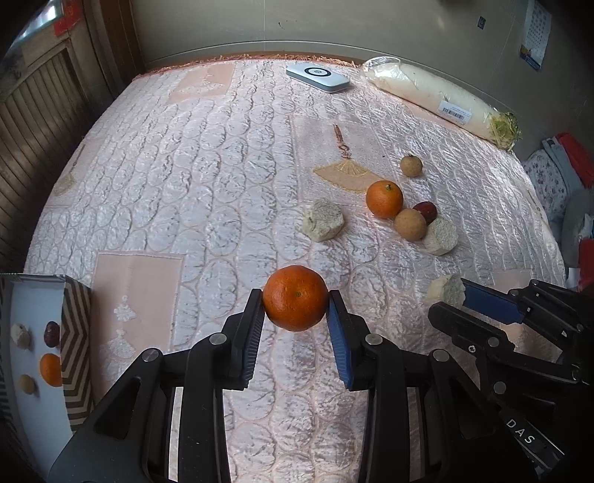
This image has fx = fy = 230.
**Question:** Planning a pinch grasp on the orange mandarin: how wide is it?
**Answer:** approximately 3.3 cm

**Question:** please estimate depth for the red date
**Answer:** approximately 18.0 cm

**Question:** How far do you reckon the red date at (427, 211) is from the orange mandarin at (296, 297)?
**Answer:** approximately 15.1 cm

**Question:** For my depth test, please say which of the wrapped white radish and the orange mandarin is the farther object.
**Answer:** the wrapped white radish

